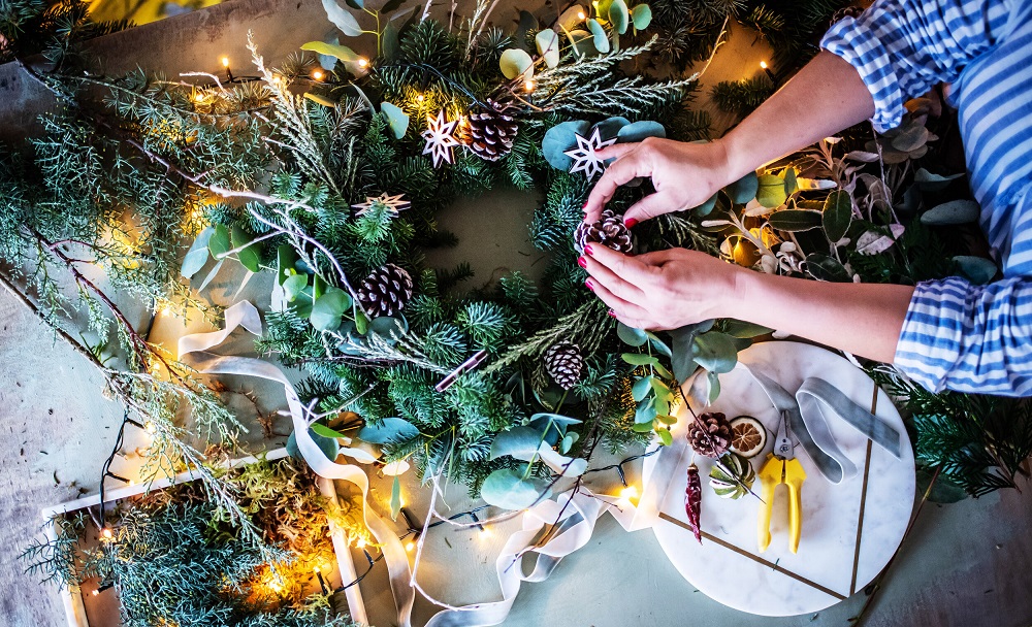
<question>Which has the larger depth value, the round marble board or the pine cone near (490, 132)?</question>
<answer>the round marble board</answer>
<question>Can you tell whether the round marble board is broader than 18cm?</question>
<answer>yes</answer>
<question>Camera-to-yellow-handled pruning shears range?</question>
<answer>84.1cm</answer>
